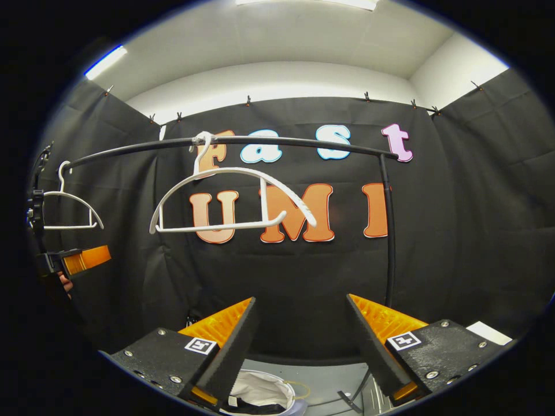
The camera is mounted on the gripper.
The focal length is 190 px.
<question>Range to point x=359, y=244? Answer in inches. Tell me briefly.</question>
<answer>The distance between the lens and point x=359, y=244 is 33.1in.</answer>
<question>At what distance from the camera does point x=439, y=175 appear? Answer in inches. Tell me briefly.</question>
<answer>In camera coordinates, point x=439, y=175 has a depth of 29.2in.</answer>
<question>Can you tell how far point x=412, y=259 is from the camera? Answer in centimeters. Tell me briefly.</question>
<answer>Measured from the camera, point x=412, y=259 is 74.7cm away.</answer>
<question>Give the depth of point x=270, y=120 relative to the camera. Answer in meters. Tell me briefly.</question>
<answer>Looking through the camera, point x=270, y=120 is about 1.036m away.</answer>
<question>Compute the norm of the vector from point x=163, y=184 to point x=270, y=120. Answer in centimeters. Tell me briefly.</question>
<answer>The distance separating point x=163, y=184 and point x=270, y=120 is roughly 84.0cm.</answer>
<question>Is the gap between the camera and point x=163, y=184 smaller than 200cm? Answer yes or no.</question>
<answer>Yes</answer>
